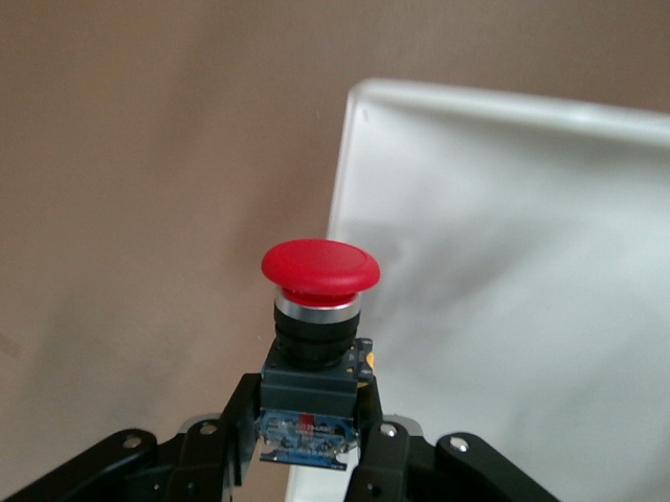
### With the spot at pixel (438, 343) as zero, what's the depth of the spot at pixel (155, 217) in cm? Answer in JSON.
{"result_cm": 14.1}

